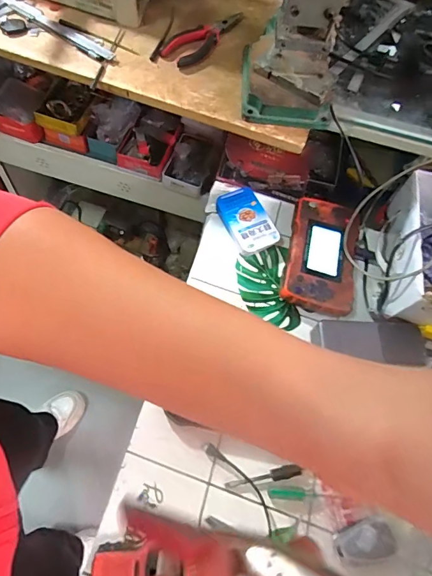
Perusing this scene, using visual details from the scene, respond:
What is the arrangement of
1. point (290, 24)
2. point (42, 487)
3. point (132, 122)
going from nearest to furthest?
point (290, 24) < point (132, 122) < point (42, 487)

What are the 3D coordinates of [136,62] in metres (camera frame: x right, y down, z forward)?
(-0.113, -0.321, 0.537)

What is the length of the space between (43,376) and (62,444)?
0.664 ft

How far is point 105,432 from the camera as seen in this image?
1201 mm

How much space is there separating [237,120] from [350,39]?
274 mm

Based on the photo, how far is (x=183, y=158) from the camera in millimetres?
814

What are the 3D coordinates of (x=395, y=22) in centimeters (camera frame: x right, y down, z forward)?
(28.5, -42.4, 62.8)

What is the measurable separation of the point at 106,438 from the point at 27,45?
1.012m

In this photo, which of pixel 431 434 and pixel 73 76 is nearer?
pixel 431 434

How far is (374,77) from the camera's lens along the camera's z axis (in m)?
0.596

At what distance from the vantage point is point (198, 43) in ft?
1.836

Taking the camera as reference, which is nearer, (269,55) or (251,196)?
(269,55)

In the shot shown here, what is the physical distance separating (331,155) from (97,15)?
1.779ft

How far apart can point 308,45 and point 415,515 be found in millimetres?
500

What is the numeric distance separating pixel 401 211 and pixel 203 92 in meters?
0.336

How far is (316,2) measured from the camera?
0.428 meters

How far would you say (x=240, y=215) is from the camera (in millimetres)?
632

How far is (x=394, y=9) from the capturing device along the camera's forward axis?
628mm

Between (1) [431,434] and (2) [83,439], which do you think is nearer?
(1) [431,434]

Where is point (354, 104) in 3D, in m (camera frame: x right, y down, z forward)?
(0.195, -0.263, 0.573)

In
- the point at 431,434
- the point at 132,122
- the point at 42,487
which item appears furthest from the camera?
the point at 42,487

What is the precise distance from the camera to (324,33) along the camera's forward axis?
462 millimetres

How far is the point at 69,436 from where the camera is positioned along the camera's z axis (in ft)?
3.901
